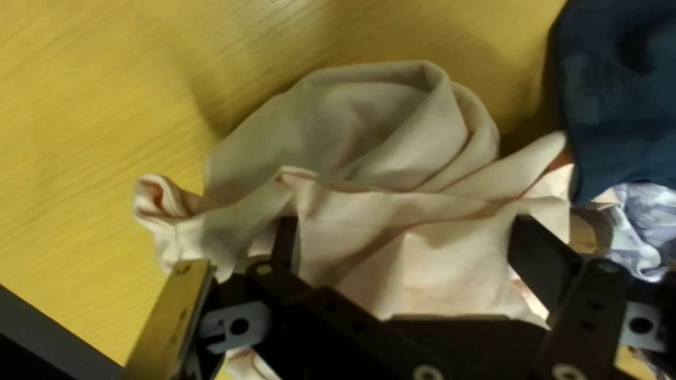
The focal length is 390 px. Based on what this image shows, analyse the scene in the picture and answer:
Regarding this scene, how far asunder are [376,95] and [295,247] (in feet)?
0.288

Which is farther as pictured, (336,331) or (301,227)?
(301,227)

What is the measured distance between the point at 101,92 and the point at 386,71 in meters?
0.166

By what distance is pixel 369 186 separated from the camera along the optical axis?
0.533 feet

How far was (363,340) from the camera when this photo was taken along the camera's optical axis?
7.9cm

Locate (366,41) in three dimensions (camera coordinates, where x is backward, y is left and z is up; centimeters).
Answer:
(-21.5, -1.6, 8.3)

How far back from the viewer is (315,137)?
184mm

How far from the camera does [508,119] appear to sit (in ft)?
0.792

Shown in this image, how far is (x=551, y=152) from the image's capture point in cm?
18.8

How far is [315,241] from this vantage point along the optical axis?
0.516 feet

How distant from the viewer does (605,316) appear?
0.088 metres

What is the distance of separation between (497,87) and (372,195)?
0.416 feet

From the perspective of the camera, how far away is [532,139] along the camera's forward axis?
24.9 centimetres

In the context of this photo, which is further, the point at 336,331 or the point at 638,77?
the point at 638,77

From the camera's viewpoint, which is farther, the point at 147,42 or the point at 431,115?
the point at 147,42

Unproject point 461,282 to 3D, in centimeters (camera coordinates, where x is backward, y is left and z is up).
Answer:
(-15.7, -5.0, -3.7)

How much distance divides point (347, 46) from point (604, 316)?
0.583 feet
